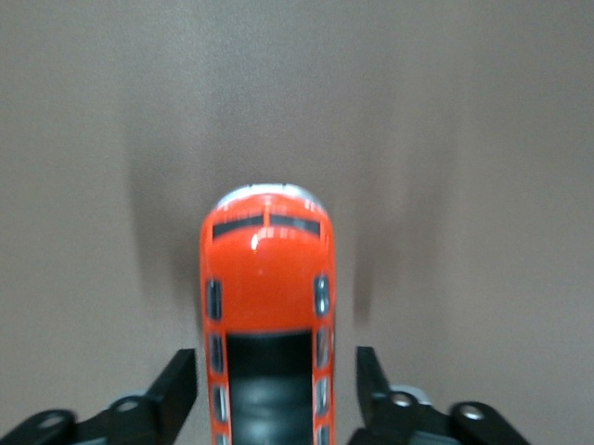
Question: how much do we shift the wrist sideways to center the fingers on the bus near (266,236)
Use meters. Just the number. Positive means right.
Answer: -0.001

Question: Which direction along the image's vertical axis must the gripper shift to point at the bus near (266,236)?
Answer: up

